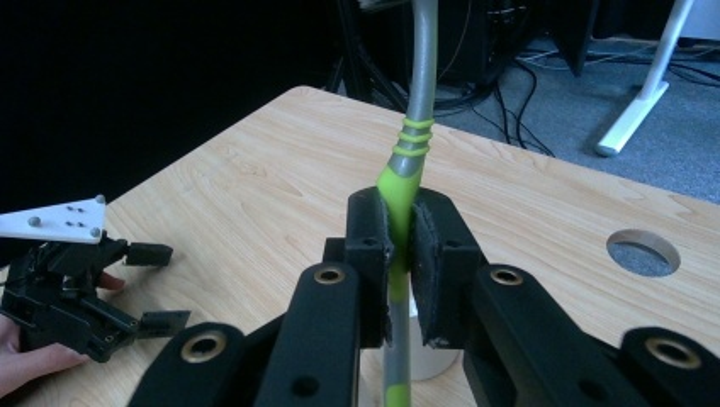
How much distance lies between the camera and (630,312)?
271 millimetres

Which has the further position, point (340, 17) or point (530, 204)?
point (340, 17)

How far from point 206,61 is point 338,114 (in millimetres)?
732

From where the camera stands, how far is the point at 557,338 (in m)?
0.055

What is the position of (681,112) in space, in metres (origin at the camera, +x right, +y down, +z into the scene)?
(1.161, -0.326, 1.320)

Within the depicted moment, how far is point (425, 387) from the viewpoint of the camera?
0.857 feet

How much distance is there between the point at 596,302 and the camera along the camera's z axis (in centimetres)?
28.2

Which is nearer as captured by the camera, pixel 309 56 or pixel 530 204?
pixel 530 204

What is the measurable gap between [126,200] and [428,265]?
534 millimetres

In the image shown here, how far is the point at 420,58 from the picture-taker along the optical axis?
3.54 inches

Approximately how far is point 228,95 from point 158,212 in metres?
0.807

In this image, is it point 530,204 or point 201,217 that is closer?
point 530,204

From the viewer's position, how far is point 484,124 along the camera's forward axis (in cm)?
151.2

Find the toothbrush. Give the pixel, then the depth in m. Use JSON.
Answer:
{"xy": [406, 153], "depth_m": 0.094}

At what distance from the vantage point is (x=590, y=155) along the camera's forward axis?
126.6 cm

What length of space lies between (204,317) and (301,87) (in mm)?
434

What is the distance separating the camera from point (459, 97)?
5.440ft

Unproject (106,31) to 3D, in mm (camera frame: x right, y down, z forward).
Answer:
(-600, -408, 868)
